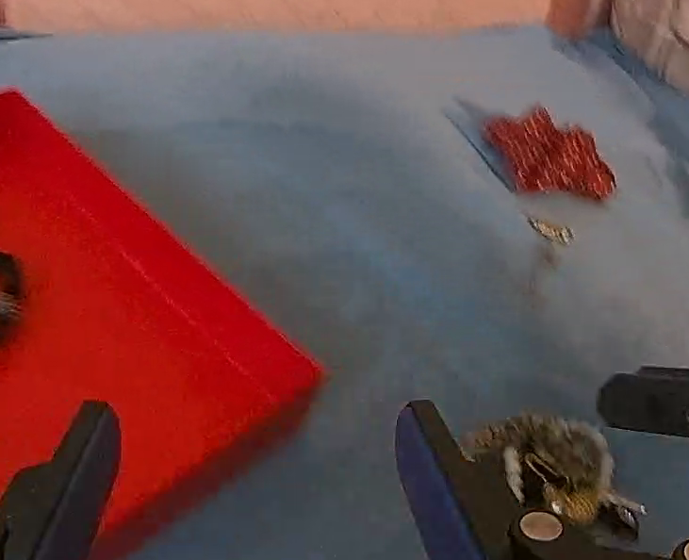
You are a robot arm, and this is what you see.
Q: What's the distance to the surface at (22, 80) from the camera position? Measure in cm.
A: 34.4 cm or so.
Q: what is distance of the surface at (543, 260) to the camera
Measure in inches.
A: Estimated at 12.9 in.
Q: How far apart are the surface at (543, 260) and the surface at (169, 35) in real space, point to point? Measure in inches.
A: About 13.8 in.
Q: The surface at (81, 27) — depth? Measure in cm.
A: About 44.0 cm from the camera.
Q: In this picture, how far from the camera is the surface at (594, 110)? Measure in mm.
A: I'd say 517 mm.
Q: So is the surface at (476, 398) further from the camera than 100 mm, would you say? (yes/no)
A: Yes
